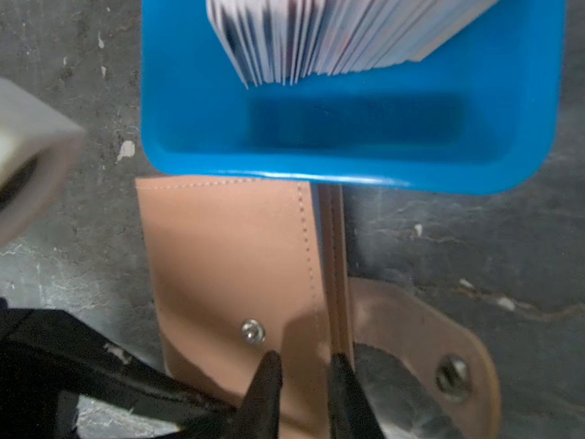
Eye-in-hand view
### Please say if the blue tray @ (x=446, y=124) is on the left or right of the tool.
right

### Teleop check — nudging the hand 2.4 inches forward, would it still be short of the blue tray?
no

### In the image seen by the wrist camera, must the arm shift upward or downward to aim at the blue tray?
up

